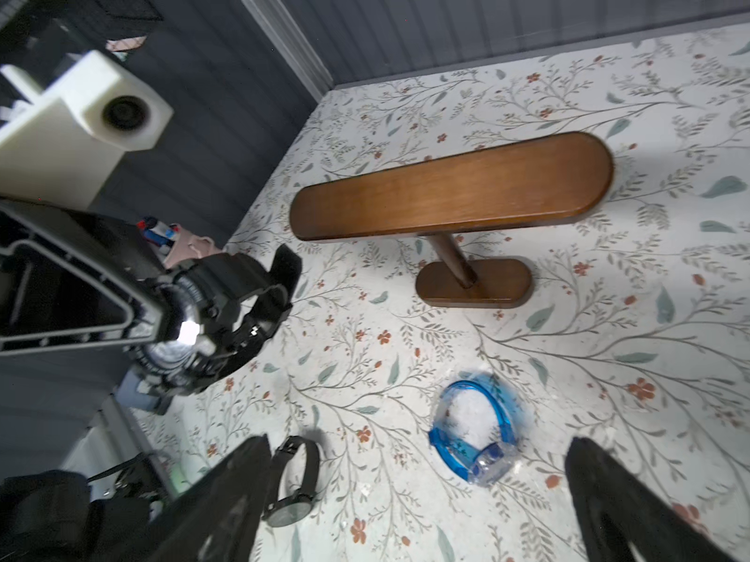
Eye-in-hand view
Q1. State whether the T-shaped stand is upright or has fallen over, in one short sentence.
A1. The T-shaped stand is upright.

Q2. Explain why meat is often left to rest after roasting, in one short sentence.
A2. Resting helps the meat keep its juices when it is cut.

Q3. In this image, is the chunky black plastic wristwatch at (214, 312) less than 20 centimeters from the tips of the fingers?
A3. yes

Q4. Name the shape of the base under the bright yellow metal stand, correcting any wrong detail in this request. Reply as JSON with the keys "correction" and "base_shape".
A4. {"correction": "The stand is brown and looks wooden, not bright yellow metal.", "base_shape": "rounded oblong"}

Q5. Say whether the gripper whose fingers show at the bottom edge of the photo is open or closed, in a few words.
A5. It is open.

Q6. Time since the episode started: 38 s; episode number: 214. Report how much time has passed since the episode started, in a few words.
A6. 38 seconds

